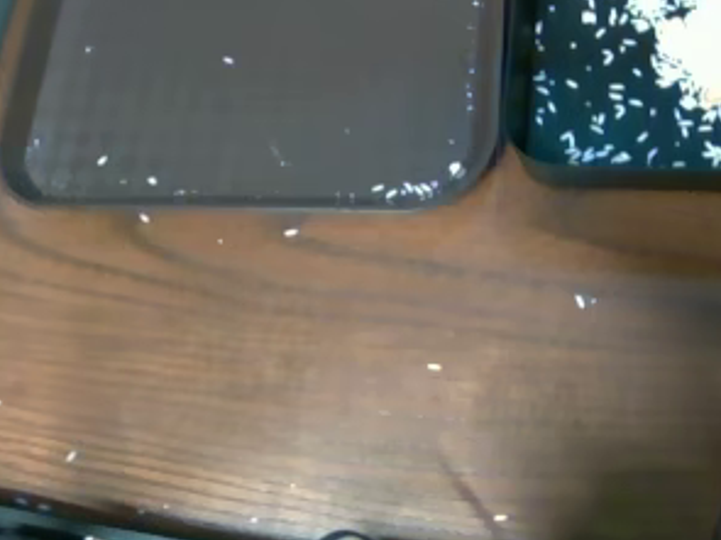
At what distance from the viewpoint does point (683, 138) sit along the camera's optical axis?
38.2 cm

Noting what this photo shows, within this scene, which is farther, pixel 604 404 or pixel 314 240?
pixel 314 240

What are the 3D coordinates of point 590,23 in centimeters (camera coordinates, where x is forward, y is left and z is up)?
(41.2, -11.8, 12.7)

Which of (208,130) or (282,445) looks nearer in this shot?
(282,445)

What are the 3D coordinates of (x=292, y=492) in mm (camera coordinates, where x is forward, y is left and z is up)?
(378, 33, -105)

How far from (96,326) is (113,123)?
124mm

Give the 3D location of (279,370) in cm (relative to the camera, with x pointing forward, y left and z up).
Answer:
(39.7, 4.1, -5.0)

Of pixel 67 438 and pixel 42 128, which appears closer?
pixel 67 438

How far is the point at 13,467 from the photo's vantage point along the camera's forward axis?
0.414 meters

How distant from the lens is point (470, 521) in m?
0.357

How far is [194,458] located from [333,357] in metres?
0.086

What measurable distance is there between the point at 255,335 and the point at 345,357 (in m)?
0.050

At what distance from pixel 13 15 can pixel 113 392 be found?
27.1cm

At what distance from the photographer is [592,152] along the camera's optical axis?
39.1 centimetres

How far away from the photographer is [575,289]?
0.376 metres

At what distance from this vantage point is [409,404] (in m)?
0.378

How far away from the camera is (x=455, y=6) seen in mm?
434

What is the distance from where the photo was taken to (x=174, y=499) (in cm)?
39.0

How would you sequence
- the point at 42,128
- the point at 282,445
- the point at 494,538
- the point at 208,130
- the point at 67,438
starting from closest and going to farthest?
the point at 494,538
the point at 282,445
the point at 67,438
the point at 208,130
the point at 42,128

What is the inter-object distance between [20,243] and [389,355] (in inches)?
9.13

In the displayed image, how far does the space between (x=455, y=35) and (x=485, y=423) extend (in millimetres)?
206

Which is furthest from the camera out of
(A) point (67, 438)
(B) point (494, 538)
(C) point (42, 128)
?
(C) point (42, 128)

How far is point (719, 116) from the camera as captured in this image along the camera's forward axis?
38.1cm
